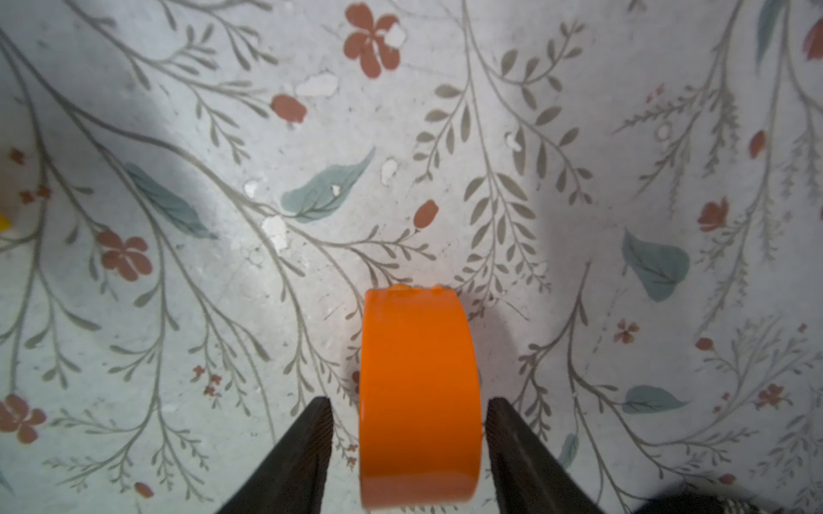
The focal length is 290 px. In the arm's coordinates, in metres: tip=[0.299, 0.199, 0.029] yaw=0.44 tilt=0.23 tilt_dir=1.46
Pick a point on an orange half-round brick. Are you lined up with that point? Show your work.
Orange half-round brick: at (419, 400)
Going straight down, the gripper lands at: (410, 415)
Offset right in the image: about 0.001 m
Offset up in the image: about 0.018 m
Image right, in the arm's axes = (cos(yaw), sin(yaw)) = (cos(0.44), sin(0.44)) = (0.905, 0.426)
Image up, in the arm's axes = (-sin(yaw), cos(yaw)) = (-0.426, 0.905)
Move = offset right * image right + offset up * image up = 0.001 * (0.905, 0.426) + 0.018 * (-0.426, 0.905) = (-0.007, 0.017) m
Target = tip + move = (0.299, 0.199) + (-0.007, 0.017) = (0.292, 0.216) m
Distance to move = sqrt((-0.007)^2 + 0.017^2) = 0.018 m
Lined up (within 0.02 m)? 0.018 < 0.02, so yes
